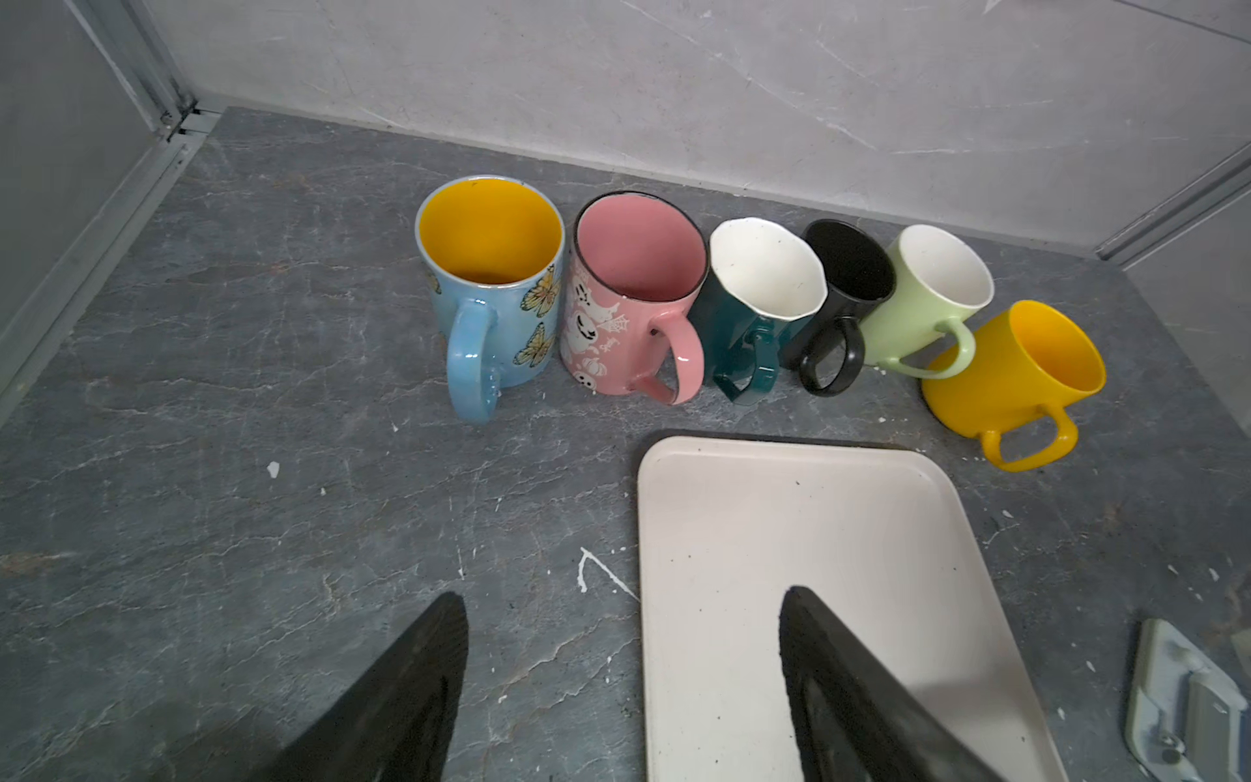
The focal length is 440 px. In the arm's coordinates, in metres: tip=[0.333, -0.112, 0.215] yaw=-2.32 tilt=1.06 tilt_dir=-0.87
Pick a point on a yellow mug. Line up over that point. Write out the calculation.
Yellow mug: pixel (1036, 367)
Where the gripper would land: (551, 661)
Offset right in the picture: about 0.336 m
Offset up in the picture: about 0.169 m
Picture right, in the arm's axes = (cos(yaw), sin(yaw)) = (cos(-2.32), sin(-2.32)) = (-0.681, -0.732)
Picture up, in the arm's axes = (-sin(yaw), cos(yaw)) = (0.732, -0.681)
Move = offset right * picture right + offset up * picture up = 0.336 * (-0.681, -0.732) + 0.169 * (0.732, -0.681) = (-0.105, -0.361) m
Goal = tip + move = (0.333, -0.112) + (-0.105, -0.361) = (0.228, -0.473) m
Distance to move = sqrt((-0.105)^2 + (-0.361)^2) = 0.376 m
Already lined up (within 0.02 m)? 0.376 >= 0.02, so no
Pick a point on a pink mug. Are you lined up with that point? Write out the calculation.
Pink mug: pixel (640, 251)
Where the gripper would land: (551, 661)
Offset right in the picture: about 0.037 m
Offset up in the picture: about 0.231 m
Picture right, in the arm's axes = (cos(yaw), sin(yaw)) = (cos(-2.32), sin(-2.32)) = (-0.681, -0.732)
Picture up, in the arm's axes = (-sin(yaw), cos(yaw)) = (0.732, -0.681)
Move = offset right * picture right + offset up * picture up = 0.037 * (-0.681, -0.732) + 0.231 * (0.732, -0.681) = (0.144, -0.184) m
Goal = tip + move = (0.333, -0.112) + (0.144, -0.184) = (0.477, -0.296) m
Distance to move = sqrt(0.144^2 + (-0.184)^2) = 0.234 m
Lined up (within 0.02 m)? 0.234 >= 0.02, so no
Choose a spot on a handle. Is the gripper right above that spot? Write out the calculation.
Handle: pixel (471, 378)
Where the gripper would land: (551, 661)
Offset right in the picture: about -0.060 m
Offset up in the picture: about 0.118 m
Picture right, in the arm's axes = (cos(yaw), sin(yaw)) = (cos(-2.32), sin(-2.32)) = (-0.681, -0.732)
Picture up, in the arm's axes = (-sin(yaw), cos(yaw)) = (0.732, -0.681)
Move = offset right * picture right + offset up * picture up = -0.060 * (-0.681, -0.732) + 0.118 * (0.732, -0.681) = (0.127, -0.036) m
Goal = tip + move = (0.333, -0.112) + (0.127, -0.036) = (0.460, -0.148) m
Distance to move = sqrt(0.127^2 + (-0.036)^2) = 0.132 m
Lined up (within 0.02 m)? 0.132 >= 0.02, so no
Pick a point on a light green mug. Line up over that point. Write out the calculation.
Light green mug: pixel (940, 300)
Where the gripper would land: (551, 661)
Offset right in the picture: about 0.267 m
Offset up in the picture: about 0.214 m
Picture right, in the arm's axes = (cos(yaw), sin(yaw)) = (cos(-2.32), sin(-2.32)) = (-0.681, -0.732)
Picture up, in the arm's axes = (-sin(yaw), cos(yaw)) = (0.732, -0.681)
Move = offset right * picture right + offset up * picture up = 0.267 * (-0.681, -0.732) + 0.214 * (0.732, -0.681) = (-0.025, -0.341) m
Goal = tip + move = (0.333, -0.112) + (-0.025, -0.341) = (0.308, -0.453) m
Distance to move = sqrt((-0.025)^2 + (-0.341)^2) = 0.342 m
Already lined up (within 0.02 m)? 0.342 >= 0.02, so no
